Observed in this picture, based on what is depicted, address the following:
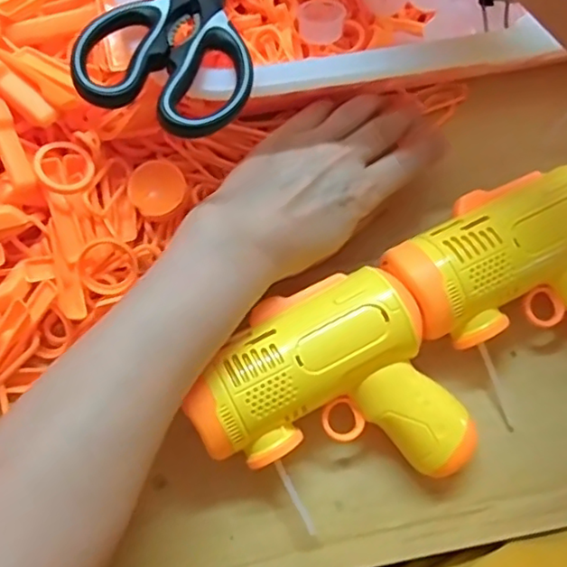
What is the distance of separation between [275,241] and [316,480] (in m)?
0.144

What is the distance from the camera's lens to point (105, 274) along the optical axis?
0.358 meters

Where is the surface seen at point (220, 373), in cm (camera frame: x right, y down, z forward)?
(-3.3, 4.6, 31.6)

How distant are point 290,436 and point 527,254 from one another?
6.50 inches

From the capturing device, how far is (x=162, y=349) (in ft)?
0.903

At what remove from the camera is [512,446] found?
0.377 m

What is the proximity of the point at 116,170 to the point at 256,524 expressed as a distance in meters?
0.231

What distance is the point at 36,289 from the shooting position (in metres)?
0.344

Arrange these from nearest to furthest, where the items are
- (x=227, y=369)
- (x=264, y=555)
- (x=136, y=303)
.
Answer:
(x=136, y=303)
(x=227, y=369)
(x=264, y=555)

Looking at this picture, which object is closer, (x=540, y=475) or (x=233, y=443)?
(x=233, y=443)

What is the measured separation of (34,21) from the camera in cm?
34.8

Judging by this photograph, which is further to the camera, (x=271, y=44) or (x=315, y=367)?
(x=271, y=44)

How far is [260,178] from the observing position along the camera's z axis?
33.2cm

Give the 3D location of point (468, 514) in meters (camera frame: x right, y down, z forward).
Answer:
(0.105, 0.132, 0.367)

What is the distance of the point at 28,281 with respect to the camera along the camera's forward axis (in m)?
0.346

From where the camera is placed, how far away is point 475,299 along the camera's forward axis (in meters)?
0.347

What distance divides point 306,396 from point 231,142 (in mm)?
171

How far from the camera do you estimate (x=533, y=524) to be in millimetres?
368

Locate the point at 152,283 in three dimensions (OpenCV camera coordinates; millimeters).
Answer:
(-62, 0, 282)

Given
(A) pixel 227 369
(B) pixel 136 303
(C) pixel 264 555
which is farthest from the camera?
(C) pixel 264 555

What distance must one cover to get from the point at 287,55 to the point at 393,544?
11.27 inches

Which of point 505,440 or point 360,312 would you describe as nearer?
point 360,312

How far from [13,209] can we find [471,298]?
10.26 inches
